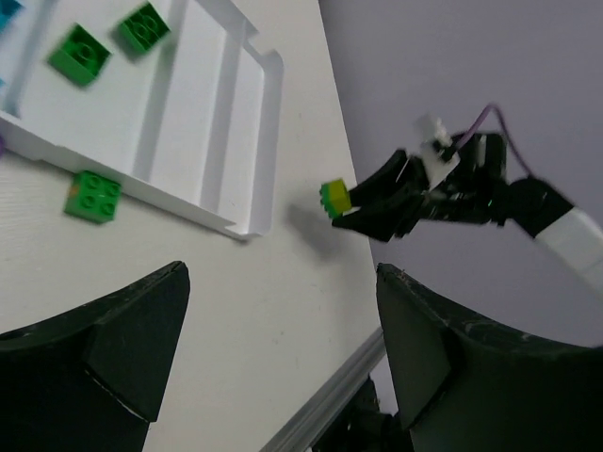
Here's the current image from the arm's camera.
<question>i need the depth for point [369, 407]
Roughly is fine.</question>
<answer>~636 millimeters</answer>
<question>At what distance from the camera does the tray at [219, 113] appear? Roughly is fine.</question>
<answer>~430 millimeters</answer>
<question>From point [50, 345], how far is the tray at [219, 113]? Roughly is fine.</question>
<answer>~398 millimeters</answer>
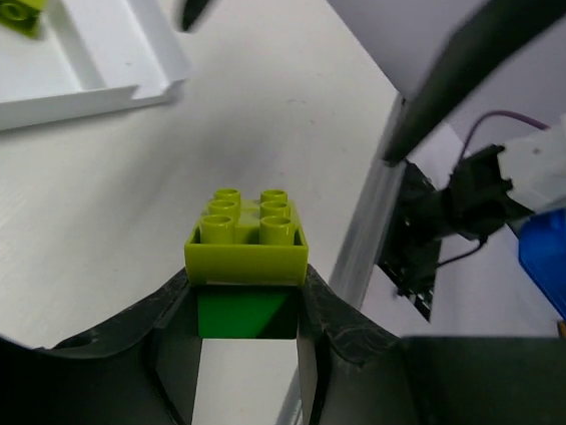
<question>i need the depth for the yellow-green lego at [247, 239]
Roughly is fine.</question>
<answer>~111 millimeters</answer>
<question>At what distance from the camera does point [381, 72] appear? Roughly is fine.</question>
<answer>~647 millimeters</answer>
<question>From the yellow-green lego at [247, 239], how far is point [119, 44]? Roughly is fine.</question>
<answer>~299 millimeters</answer>
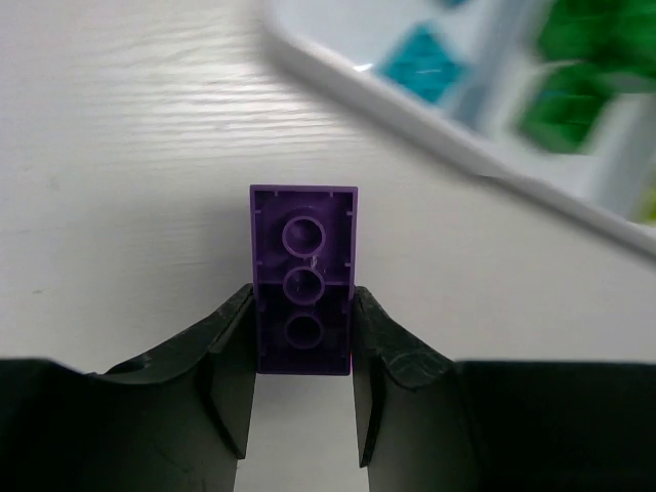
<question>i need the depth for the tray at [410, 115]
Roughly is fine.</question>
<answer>~169 millimeters</answer>
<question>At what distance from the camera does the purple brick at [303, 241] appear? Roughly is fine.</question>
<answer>~128 millimeters</answer>
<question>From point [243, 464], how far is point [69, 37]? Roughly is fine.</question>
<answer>~232 millimeters</answer>
